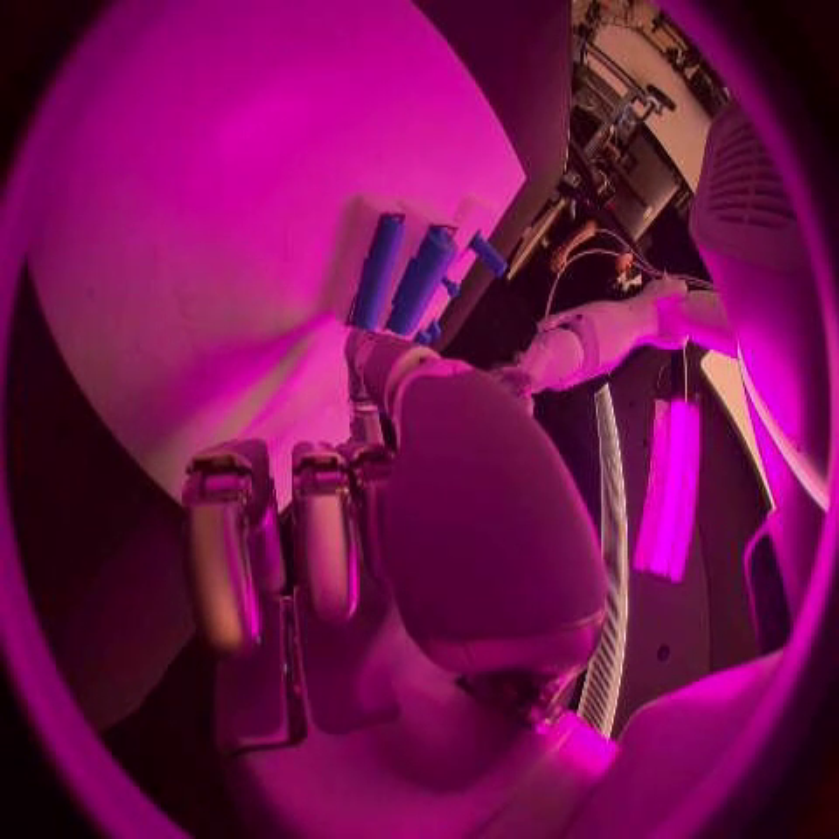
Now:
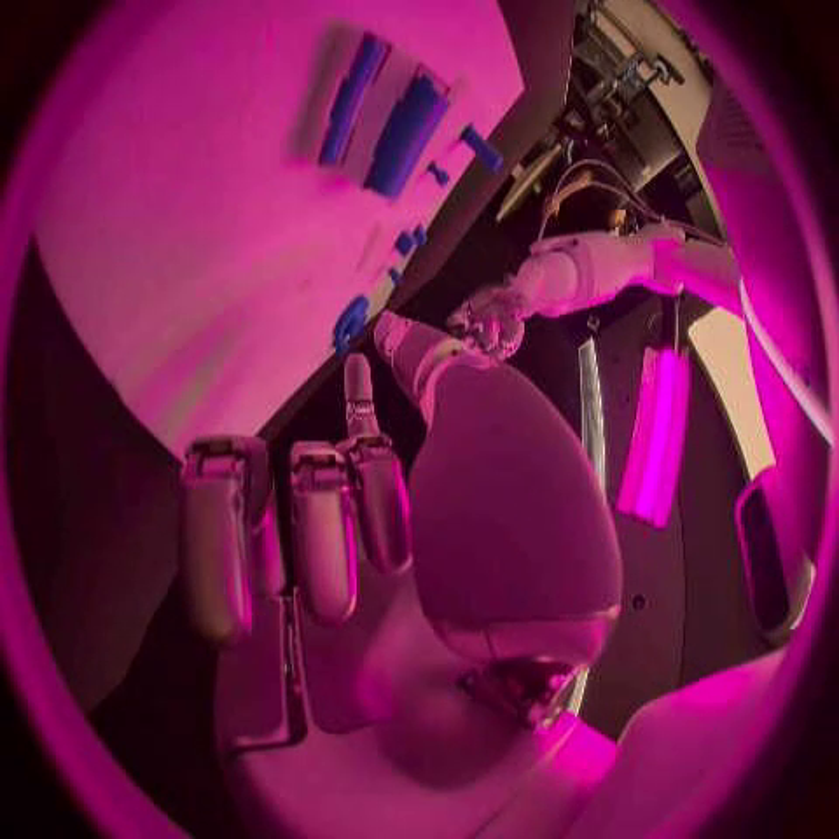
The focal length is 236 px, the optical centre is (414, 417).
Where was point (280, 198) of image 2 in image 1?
[314, 349]
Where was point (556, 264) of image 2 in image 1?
[562, 341]
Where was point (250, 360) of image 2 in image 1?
[286, 459]
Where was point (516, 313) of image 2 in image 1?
[526, 389]
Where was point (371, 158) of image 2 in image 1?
[389, 308]
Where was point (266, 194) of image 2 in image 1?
[303, 351]
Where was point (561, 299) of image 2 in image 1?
[569, 374]
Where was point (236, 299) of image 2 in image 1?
[278, 424]
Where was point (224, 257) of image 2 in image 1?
[270, 401]
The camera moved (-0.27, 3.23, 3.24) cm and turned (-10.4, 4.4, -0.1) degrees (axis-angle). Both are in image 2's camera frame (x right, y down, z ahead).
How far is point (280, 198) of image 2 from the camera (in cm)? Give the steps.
In image 1: (314, 349)
Lens distortion: too large to triangulate
Estimated depth: about 8.8 cm
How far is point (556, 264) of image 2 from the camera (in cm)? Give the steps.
In image 1: (562, 341)
Lens distortion: too large to triangulate
Estimated depth: about 31.3 cm
